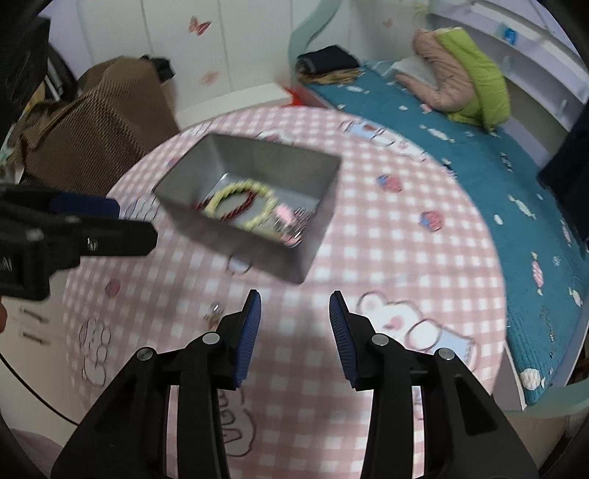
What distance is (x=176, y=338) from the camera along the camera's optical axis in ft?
0.544

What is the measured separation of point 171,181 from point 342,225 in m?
0.169

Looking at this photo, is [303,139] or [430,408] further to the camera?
[303,139]

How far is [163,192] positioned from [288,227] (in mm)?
122

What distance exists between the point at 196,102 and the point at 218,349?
1.430 m

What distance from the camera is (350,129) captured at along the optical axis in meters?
0.303

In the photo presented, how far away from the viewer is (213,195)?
22.7 cm

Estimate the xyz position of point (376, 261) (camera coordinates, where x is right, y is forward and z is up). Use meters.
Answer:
(0.074, 0.195, -0.020)

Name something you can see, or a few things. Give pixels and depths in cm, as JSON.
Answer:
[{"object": "metal tin", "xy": [254, 206], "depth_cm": 23.1}]

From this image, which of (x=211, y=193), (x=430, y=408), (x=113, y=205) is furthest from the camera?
(x=211, y=193)

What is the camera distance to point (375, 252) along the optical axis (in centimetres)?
20.0

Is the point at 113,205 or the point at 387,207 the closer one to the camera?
the point at 113,205

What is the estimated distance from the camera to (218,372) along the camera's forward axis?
0.210 ft

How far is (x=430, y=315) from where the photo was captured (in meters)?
0.165

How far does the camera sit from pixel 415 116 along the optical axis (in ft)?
2.759

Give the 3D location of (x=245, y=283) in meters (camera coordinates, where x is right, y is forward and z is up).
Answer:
(-0.042, 0.191, -0.038)

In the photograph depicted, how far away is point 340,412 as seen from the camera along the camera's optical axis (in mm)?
132

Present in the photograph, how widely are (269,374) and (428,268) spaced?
6.63 inches
